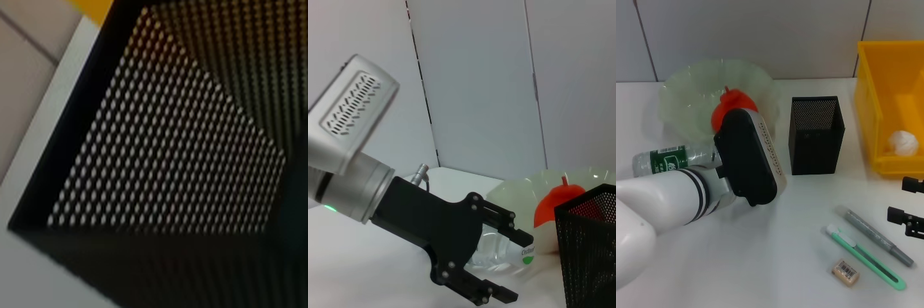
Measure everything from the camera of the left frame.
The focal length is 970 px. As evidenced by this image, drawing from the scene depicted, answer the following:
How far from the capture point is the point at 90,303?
13.83 inches

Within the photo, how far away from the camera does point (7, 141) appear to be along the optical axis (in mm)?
432

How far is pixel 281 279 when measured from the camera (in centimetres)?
18.0

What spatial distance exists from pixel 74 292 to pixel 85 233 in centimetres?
16.6

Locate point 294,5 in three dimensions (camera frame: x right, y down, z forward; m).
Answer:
(0.032, -0.034, 0.219)

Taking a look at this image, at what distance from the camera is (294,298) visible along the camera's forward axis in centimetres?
18.7

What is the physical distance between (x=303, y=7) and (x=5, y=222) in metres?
0.222

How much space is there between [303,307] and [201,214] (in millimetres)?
71

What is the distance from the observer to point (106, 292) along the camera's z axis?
0.225 metres

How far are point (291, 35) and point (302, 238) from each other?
7.2 cm

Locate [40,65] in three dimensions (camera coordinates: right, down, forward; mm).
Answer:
(-51, -40, 447)

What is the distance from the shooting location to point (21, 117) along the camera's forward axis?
43.7cm

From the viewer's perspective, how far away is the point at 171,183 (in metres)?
0.248

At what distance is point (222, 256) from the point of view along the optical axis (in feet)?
0.585

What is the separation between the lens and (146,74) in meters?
0.242

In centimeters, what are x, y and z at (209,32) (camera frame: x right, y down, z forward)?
(1.4, -3.0, 24.1)
